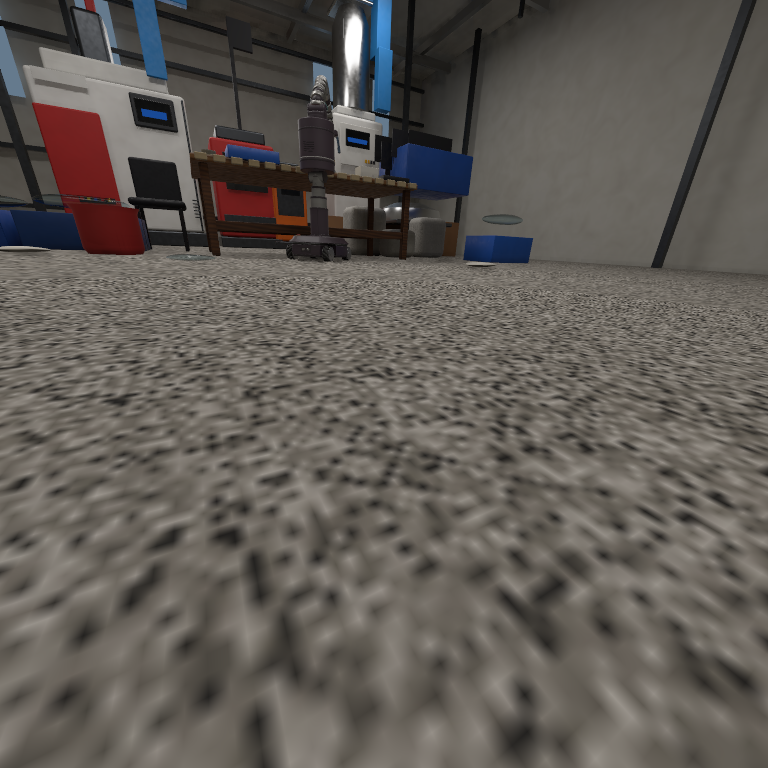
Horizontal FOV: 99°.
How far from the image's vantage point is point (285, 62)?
7.683m

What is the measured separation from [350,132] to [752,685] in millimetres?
7691

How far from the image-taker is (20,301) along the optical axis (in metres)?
0.745

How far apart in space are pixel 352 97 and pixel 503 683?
8.003 m

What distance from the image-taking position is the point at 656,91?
480.3 centimetres

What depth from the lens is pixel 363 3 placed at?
5567mm

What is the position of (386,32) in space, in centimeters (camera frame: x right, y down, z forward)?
(4.4, -617.9, 569.8)

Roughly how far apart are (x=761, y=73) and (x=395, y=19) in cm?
646.9

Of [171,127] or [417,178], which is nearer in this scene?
[417,178]

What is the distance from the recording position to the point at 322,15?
22.164ft

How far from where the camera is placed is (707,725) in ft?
0.377

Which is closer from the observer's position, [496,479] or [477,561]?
[477,561]

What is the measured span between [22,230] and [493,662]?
428.4 centimetres

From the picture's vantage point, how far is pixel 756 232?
13.626 ft

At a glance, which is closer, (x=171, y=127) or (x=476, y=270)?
(x=476, y=270)

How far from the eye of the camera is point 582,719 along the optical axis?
0.115m

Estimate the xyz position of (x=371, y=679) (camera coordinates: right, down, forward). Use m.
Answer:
(-0.005, 0.112, 0.123)

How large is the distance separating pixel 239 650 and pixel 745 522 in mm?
297

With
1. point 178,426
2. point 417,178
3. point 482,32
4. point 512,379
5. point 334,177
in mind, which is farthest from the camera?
point 482,32

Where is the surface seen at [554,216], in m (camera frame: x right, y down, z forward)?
(3.388, -3.329, 6.442)

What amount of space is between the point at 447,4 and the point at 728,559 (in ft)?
31.880

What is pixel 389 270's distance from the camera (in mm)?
2144

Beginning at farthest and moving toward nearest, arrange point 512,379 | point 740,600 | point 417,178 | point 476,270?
point 417,178 > point 476,270 > point 512,379 > point 740,600
